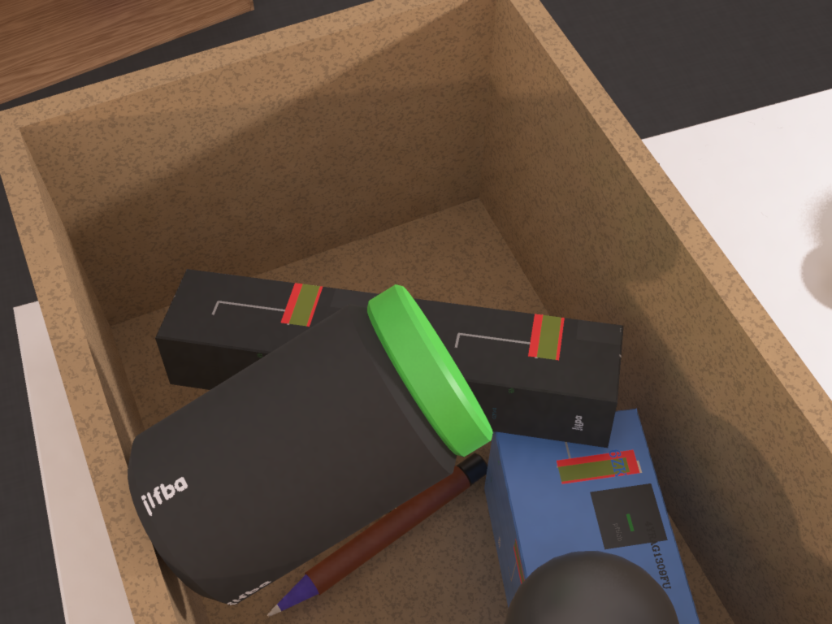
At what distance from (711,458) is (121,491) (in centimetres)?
25.9

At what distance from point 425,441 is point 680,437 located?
0.622 feet

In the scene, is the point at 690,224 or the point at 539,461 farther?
the point at 539,461

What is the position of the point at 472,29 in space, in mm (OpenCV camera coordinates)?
(29, -143, 532)

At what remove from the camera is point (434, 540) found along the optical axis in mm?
536

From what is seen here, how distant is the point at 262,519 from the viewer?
1.159 ft

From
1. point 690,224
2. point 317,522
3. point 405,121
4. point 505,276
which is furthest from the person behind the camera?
point 505,276

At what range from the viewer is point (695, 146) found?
0.682 metres

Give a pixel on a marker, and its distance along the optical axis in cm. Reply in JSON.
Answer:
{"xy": [383, 533], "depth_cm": 52.5}

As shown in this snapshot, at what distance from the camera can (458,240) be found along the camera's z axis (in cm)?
63.7

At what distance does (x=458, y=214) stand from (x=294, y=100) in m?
0.161

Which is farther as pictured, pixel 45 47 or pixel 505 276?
pixel 45 47

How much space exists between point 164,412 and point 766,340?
0.323 meters

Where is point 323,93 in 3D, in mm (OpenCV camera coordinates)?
(-46, -109, 524)

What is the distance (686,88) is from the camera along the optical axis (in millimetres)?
1718

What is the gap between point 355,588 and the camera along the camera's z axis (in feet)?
1.715

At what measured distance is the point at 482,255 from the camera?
631 millimetres

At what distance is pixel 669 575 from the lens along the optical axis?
0.452 m
